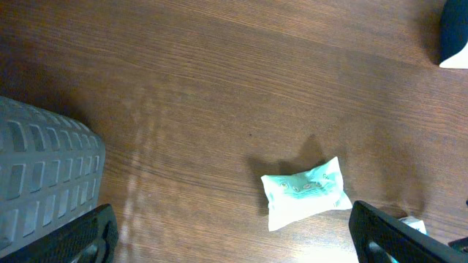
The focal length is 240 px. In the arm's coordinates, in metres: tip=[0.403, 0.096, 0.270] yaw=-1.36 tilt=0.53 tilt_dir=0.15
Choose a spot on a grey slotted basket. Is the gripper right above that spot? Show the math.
Grey slotted basket: at (53, 150)
Spot straight below the gripper: (227, 166)
Error right in the picture ≈ -0.169 m
Error up in the picture ≈ 0.024 m
Picture right, in the arm's axes = (cos(yaw), sin(yaw)) = (cos(-1.36), sin(-1.36)) = (0.209, -0.978)
Picture up, in the arm's axes = (-sin(yaw), cos(yaw)) = (0.978, 0.209)
Move = error right × picture right + error up × picture up = -0.169 × (0.209, -0.978) + 0.024 × (0.978, 0.209) = (-0.012, 0.170) m
Target = tip + move = (0.403, 0.096) + (-0.012, 0.170) = (0.391, 0.266) m
Length of the move = √((-0.012)² + 0.170²) = 0.170 m
Lined up (within 0.02 m)? 0.170 ≥ 0.02, so no
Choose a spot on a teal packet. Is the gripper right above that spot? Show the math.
Teal packet: at (306, 193)
Spot straight below the gripper: (227, 166)
Error right in the picture ≈ 0.112 m
Error up in the picture ≈ -0.036 m
Picture right, in the arm's axes = (cos(yaw), sin(yaw)) = (cos(-1.36), sin(-1.36)) = (0.209, -0.978)
Picture up, in the arm's axes = (-sin(yaw), cos(yaw)) = (0.978, 0.209)
Move = error right × picture right + error up × picture up = 0.112 × (0.209, -0.978) + (-0.036) × (0.978, 0.209) = (-0.012, -0.117) m
Target = tip + move = (0.403, 0.096) + (-0.012, -0.117) = (0.391, -0.021) m
Length of the move = √((-0.012)² + (-0.117)²) = 0.118 m
Lined up (within 0.02 m)? 0.118 ≥ 0.02, so no
